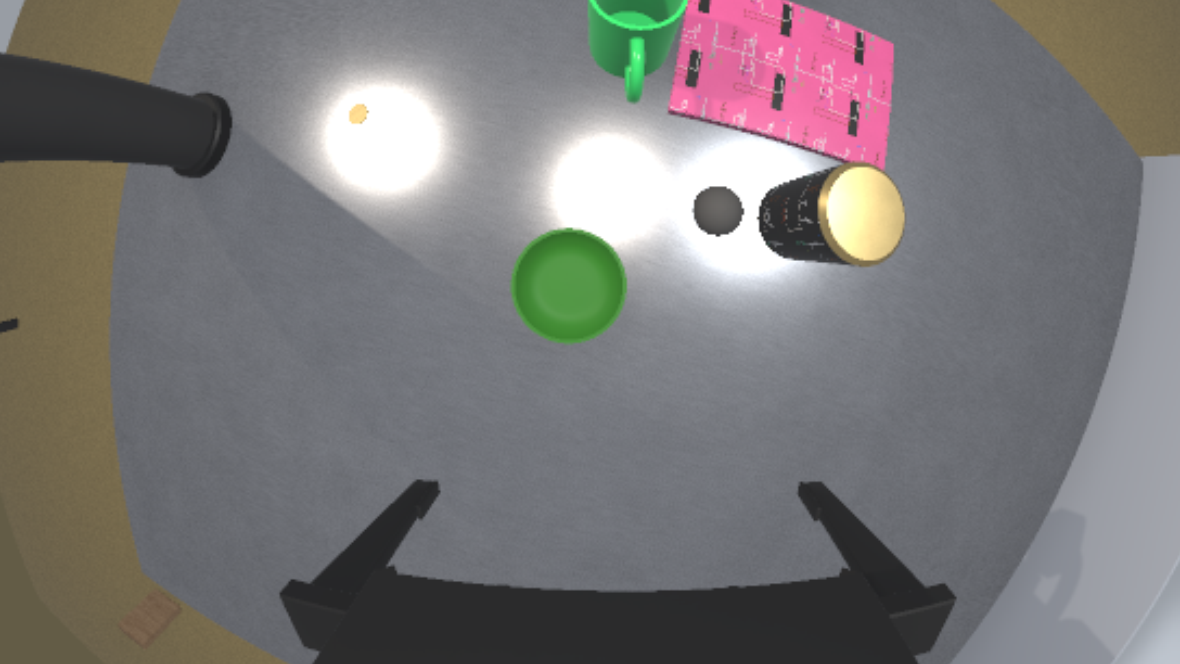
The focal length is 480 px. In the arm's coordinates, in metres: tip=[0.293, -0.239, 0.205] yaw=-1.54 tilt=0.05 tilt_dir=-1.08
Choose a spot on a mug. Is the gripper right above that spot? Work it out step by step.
Mug: pixel (634, 1)
Going straight down, the gripper lands at: (604, 329)
Offset right in the picture ≈ 0.024 m
Offset up in the picture ≈ 0.271 m
Picture right, in the arm's axes = (cos(yaw), sin(yaw)) = (cos(-1.54), sin(-1.54)) = (0.031, -1.000)
Picture up, in the arm's axes = (-sin(yaw), cos(yaw)) = (1.000, 0.031)
Move = offset right · picture right + offset up · picture up = 0.024 · (0.031, -1.000) + 0.271 · (1.000, 0.031) = (0.272, -0.016) m
New position = tip + move = (0.293, -0.239) + (0.272, -0.016) = (0.565, -0.255) m
Length of the move = √(0.272² + (-0.016)²) = 0.272 m
Lined up (within 0.02 m)? 0.272 ≥ 0.02, so no
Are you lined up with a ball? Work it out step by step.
Ball: pixel (719, 211)
Going straight down, the gripper lands at: (604, 329)
Offset right in the picture ≈ 0.084 m
Offset up in the picture ≈ 0.094 m
Picture right, in the arm's axes = (cos(yaw), sin(yaw)) = (cos(-1.54), sin(-1.54)) = (0.031, -1.000)
Picture up, in the arm's axes = (-sin(yaw), cos(yaw)) = (1.000, 0.031)
Move = offset right · picture right + offset up · picture up = 0.084 · (0.031, -1.000) + 0.094 · (1.000, 0.031) = (0.097, -0.081) m
New position = tip + move = (0.293, -0.239) + (0.097, -0.081) = (0.390, -0.320) m
Length of the move = √(0.097² + (-0.081)²) = 0.126 m
Lined up (within 0.02 m)? 0.126 ≥ 0.02, so no
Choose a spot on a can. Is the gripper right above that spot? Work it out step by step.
Can: pixel (834, 215)
Going straight down, the gripper lands at: (604, 329)
Offset right in the picture ≈ 0.135 m
Offset up in the picture ≈ 0.090 m
Picture right, in the arm's axes = (cos(yaw), sin(yaw)) = (cos(-1.54), sin(-1.54)) = (0.031, -1.000)
Picture up, in the arm's axes = (-sin(yaw), cos(yaw)) = (1.000, 0.031)
Move = offset right · picture right + offset up · picture up = 0.135 · (0.031, -1.000) + 0.090 · (1.000, 0.031) = (0.094, -0.132) m
New position = tip + move = (0.293, -0.239) + (0.094, -0.132) = (0.387, -0.371) m
Length of the move = √(0.094² + (-0.132)²) = 0.162 m
Lined up (within 0.02 m)? 0.162 ≥ 0.02, so no
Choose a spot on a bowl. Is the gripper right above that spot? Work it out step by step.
Bowl: pixel (569, 285)
Going straight down, the gripper lands at: (604, 329)
Offset right in the picture ≈ -0.027 m
Offset up in the picture ≈ 0.037 m
Picture right, in the arm's axes = (cos(yaw), sin(yaw)) = (cos(-1.54), sin(-1.54)) = (0.031, -1.000)
Picture up, in the arm's axes = (-sin(yaw), cos(yaw)) = (1.000, 0.031)
Move = offset right · picture right + offset up · picture up = -0.027 · (0.031, -1.000) + 0.037 · (1.000, 0.031) = (0.036, 0.028) m
New position = tip + move = (0.293, -0.239) + (0.036, 0.028) = (0.329, -0.211) m
Length of the move = √(0.036² + 0.028²) = 0.046 m
Lined up (within 0.02 m)? 0.046 ≥ 0.02, so no
